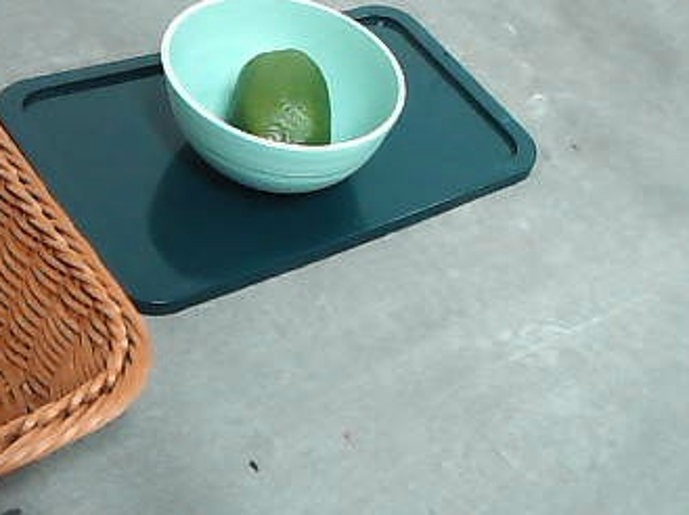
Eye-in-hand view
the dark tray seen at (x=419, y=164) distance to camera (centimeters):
53.5
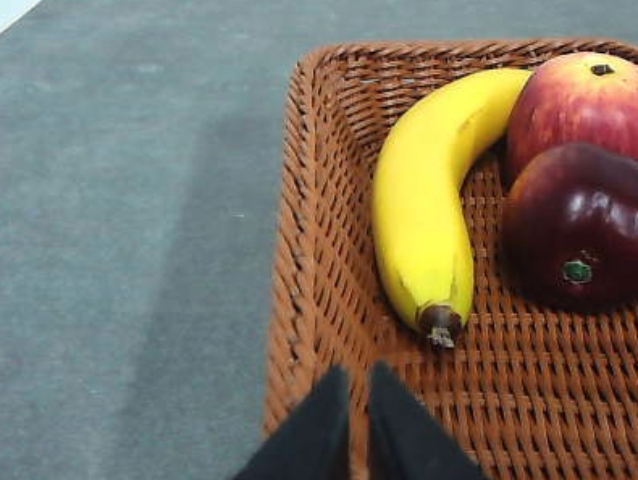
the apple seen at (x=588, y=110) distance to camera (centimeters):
30.5
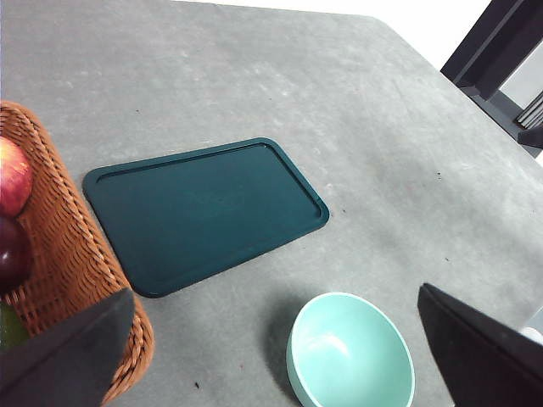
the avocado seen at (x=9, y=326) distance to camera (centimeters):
26.2
